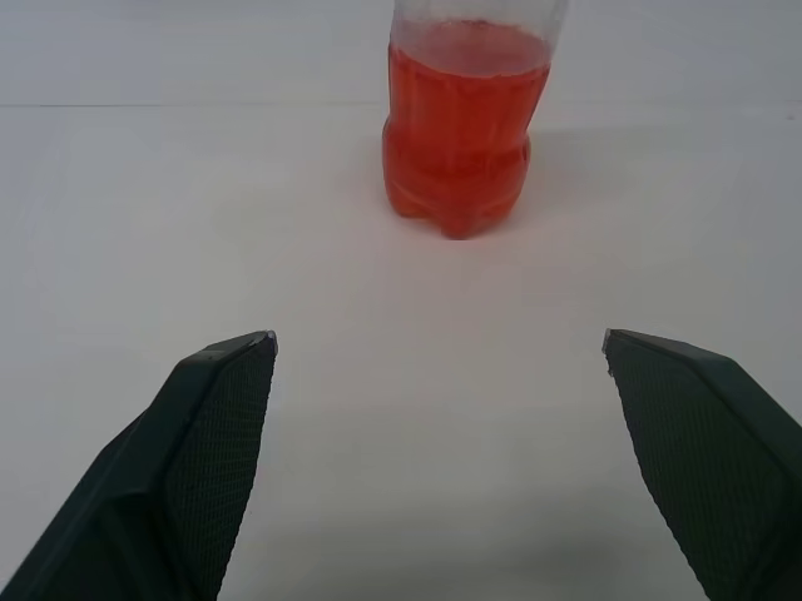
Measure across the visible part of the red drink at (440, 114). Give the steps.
Real size ≈ 5.5 cm
Edges: (389, 111), (530, 120)
Apparent size = √((530 − 389)² + (120 − 111)²) = 141 px
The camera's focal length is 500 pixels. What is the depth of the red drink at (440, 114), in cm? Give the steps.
Depth = focal length × real size ÷ apparent size = 500 × 5.5 ÷ 141 = 19.5 cm
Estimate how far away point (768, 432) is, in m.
0.06
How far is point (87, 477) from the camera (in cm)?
6.1
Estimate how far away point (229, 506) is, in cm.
7.6
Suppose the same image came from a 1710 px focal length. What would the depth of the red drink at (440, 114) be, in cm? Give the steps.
Depth = focal length × real size ÷ apparent size = 1710 × 5.5 ÷ 141 = 66.7 cm
